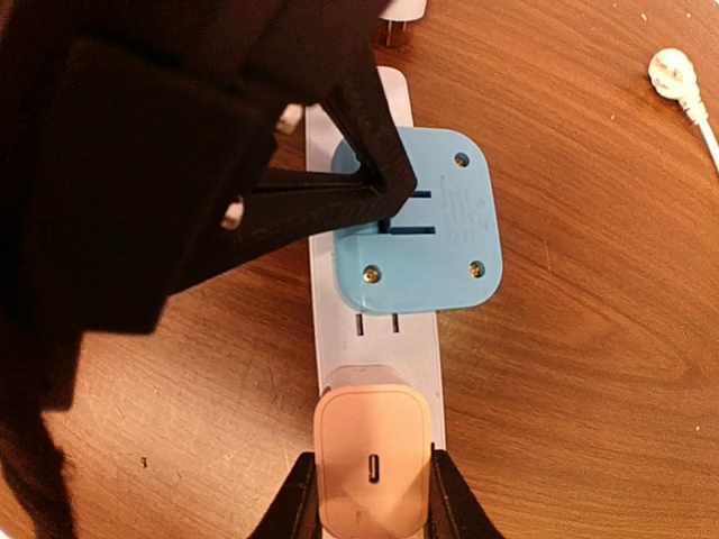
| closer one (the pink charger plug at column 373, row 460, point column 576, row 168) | pink charger plug at column 373, row 460 |
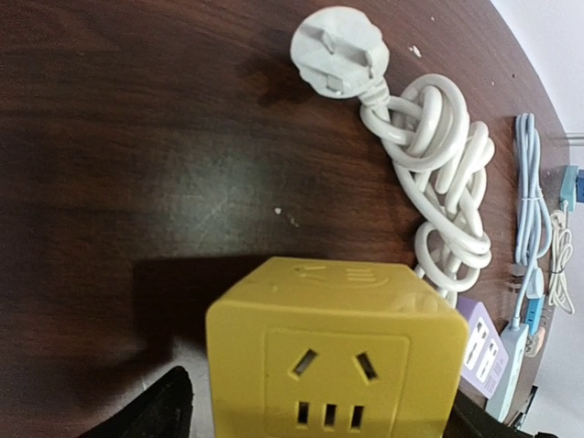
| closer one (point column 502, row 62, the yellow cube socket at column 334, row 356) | yellow cube socket at column 334, row 356 |
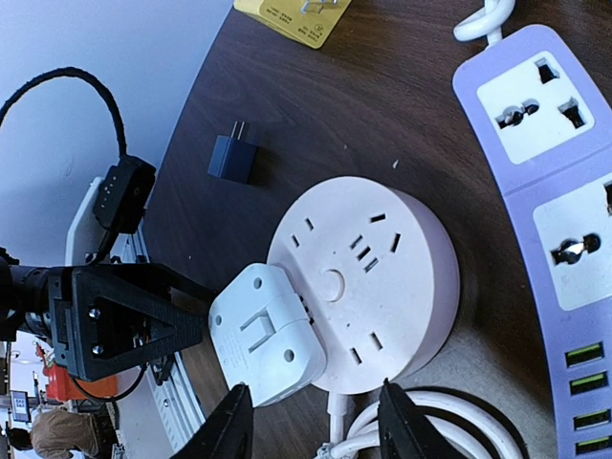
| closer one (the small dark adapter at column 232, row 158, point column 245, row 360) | point column 245, row 360 |
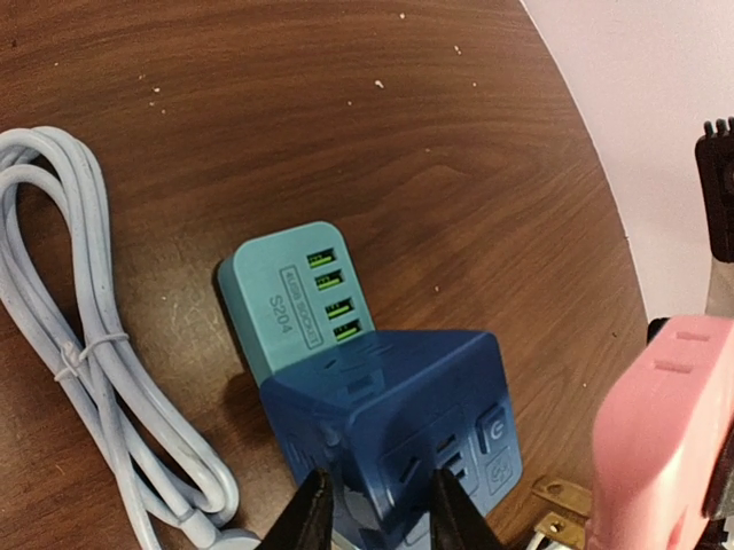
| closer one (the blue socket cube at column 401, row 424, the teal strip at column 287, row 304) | blue socket cube |
